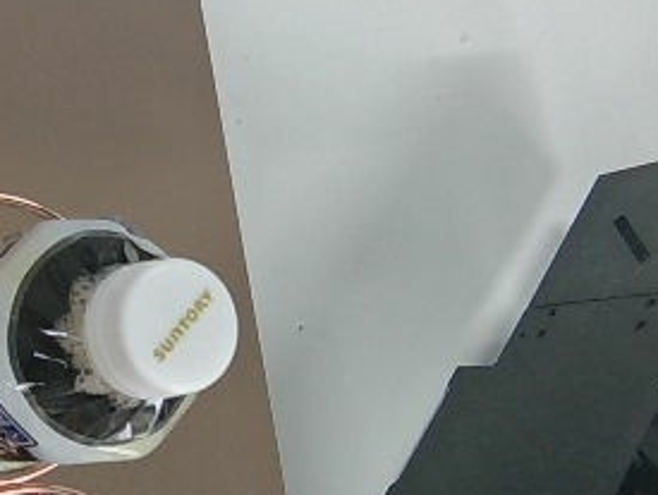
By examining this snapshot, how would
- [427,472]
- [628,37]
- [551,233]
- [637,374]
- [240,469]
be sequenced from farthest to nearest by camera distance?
[628,37] > [551,233] > [427,472] > [637,374] > [240,469]

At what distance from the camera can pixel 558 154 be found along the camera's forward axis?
2.497 feet

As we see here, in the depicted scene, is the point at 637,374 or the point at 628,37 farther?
the point at 628,37

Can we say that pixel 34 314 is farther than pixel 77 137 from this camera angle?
No

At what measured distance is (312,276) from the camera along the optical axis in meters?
0.64

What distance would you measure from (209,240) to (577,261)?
276mm

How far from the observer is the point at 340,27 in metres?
0.68

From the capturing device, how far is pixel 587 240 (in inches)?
27.20

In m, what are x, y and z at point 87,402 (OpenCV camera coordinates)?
(-0.056, 0.037, 0.256)

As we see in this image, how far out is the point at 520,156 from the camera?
74.2 cm

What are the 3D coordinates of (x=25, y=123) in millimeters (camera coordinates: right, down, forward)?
(-124, -51, 447)

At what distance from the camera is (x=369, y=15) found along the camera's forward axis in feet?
2.26

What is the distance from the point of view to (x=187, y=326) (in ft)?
0.79

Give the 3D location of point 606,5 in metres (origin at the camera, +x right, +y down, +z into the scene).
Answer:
(0.187, -0.164, 0.804)

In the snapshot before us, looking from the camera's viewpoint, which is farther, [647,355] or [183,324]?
[647,355]

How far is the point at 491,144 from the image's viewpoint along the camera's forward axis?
0.73 m

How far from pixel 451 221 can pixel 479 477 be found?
0.17 metres

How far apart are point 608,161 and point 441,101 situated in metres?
0.14

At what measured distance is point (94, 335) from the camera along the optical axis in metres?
0.24

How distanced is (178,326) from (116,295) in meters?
0.01

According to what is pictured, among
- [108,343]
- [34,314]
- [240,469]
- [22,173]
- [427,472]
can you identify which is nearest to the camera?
[108,343]

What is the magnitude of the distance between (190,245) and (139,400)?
22.5cm

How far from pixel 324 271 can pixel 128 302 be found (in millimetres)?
413
